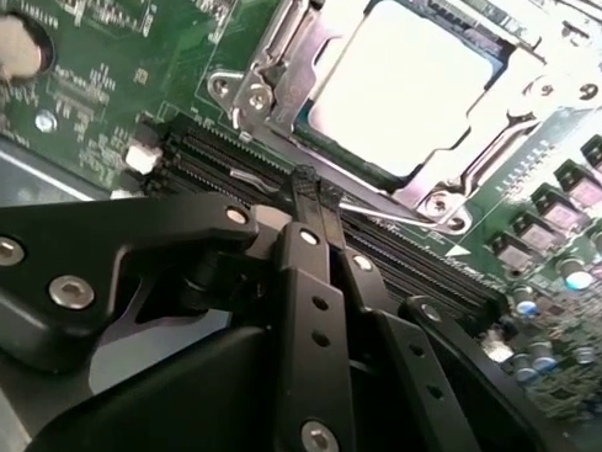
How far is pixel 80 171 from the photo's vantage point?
185mm

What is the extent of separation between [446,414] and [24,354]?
6.5 cm

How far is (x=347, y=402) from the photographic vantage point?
0.072 metres

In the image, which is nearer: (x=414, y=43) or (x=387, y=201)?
(x=414, y=43)

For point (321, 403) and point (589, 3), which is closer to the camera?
point (321, 403)

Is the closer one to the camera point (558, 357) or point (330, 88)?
point (330, 88)

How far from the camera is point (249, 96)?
15.3cm

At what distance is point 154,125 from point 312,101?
5.0cm

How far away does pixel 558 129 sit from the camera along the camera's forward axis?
0.506 ft

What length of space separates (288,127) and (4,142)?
0.112 metres

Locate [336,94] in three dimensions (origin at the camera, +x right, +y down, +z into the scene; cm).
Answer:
(1.0, -3.9, 14.8)

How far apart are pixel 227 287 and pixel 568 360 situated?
0.166 metres

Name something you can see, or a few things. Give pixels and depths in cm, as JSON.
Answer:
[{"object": "thin locking lever", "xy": [372, 212], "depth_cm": 17.8}, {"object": "cpu cover", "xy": [286, 51], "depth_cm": 14.4}]

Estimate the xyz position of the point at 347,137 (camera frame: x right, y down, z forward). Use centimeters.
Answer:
(1.4, -2.8, 15.5)

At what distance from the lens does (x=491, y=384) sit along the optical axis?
4.03 inches

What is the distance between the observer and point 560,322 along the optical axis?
0.197 meters

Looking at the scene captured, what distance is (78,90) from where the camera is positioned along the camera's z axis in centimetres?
16.6

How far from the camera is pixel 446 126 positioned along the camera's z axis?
5.91 inches
